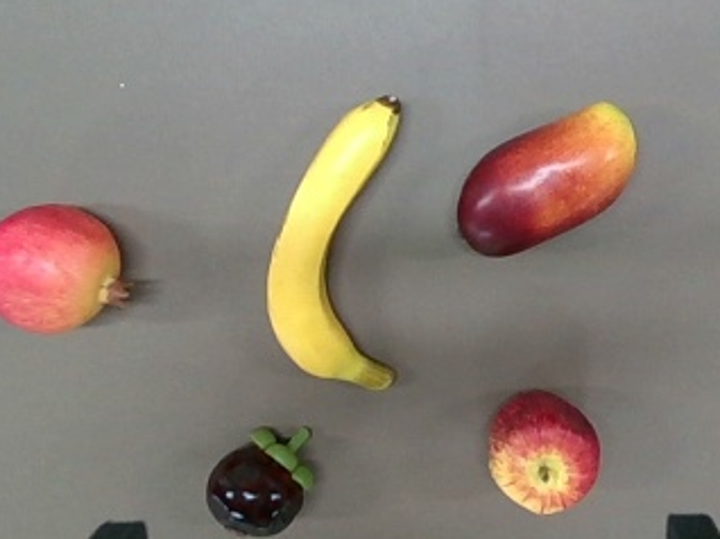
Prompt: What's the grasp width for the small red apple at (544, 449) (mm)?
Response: 75 millimetres

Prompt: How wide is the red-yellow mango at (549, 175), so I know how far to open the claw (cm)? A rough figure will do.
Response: 6 centimetres

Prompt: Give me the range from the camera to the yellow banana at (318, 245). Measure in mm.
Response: 543 millimetres

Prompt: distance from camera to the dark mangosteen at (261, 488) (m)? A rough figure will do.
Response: 0.55 metres

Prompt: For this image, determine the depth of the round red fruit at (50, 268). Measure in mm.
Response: 506 millimetres

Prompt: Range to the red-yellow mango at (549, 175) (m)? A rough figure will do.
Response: 0.51 metres

